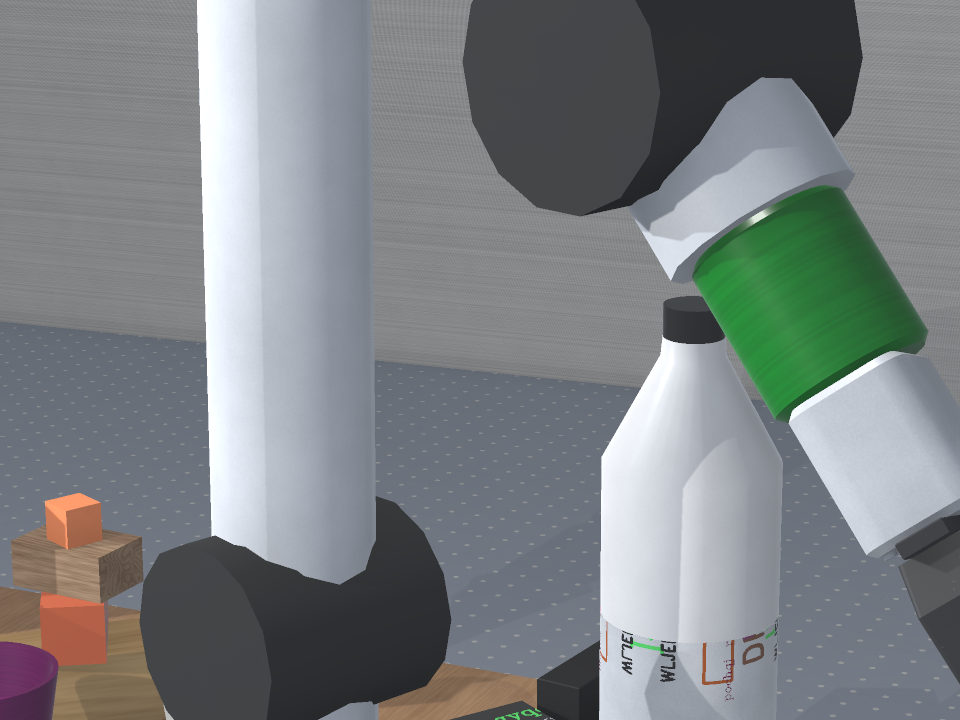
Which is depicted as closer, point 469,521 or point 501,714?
point 501,714

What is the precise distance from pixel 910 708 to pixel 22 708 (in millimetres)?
2059

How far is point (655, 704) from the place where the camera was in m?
1.278

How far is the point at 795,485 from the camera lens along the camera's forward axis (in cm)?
414.1

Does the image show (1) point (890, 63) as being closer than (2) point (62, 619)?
No

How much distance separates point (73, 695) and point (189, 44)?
338.1cm

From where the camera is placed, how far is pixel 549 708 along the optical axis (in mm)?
1525

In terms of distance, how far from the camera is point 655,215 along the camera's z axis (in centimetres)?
90.2

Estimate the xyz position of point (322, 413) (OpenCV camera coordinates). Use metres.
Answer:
(-0.067, 0.023, 1.131)

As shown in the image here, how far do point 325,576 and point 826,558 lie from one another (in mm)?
2736

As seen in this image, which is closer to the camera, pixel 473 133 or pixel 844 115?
pixel 844 115

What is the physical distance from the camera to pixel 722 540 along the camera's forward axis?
1.253 m

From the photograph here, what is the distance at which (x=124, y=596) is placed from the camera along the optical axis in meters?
3.686

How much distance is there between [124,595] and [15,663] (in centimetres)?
223.6

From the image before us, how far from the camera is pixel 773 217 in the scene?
2.905 ft

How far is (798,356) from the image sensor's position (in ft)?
2.889

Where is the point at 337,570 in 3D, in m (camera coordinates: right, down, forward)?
(-0.062, 0.092, 1.153)
